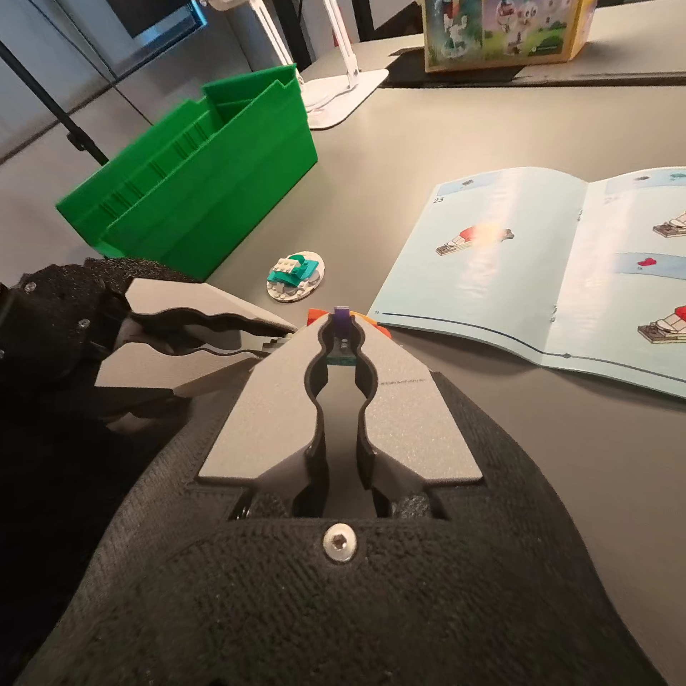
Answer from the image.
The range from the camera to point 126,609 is 4 centimetres.
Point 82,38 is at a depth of 178 centimetres.
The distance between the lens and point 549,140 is 27 centimetres.
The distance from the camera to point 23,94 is 174 centimetres.
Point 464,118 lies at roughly 34 centimetres from the camera.
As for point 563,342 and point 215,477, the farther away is point 563,342.
